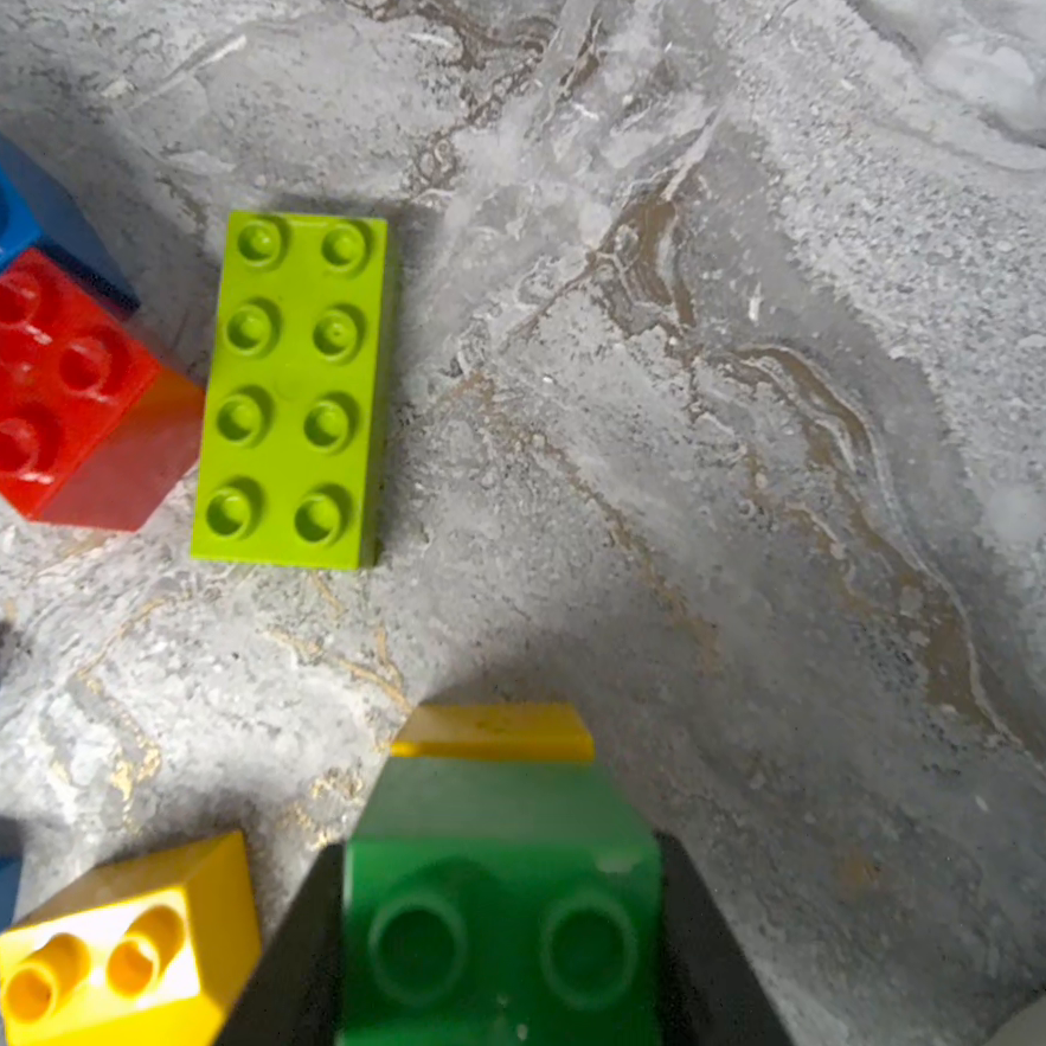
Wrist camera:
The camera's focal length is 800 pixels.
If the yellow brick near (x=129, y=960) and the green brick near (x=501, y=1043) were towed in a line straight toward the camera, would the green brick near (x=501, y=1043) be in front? yes
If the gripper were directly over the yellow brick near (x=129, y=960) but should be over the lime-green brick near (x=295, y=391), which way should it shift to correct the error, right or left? right
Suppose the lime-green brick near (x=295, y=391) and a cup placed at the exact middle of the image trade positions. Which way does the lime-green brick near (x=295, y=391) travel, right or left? right
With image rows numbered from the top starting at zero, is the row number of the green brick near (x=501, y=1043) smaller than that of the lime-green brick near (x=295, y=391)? no
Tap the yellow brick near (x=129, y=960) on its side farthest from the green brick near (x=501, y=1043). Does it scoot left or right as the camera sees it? right
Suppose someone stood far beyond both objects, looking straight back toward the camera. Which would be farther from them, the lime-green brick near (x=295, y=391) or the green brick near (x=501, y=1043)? the green brick
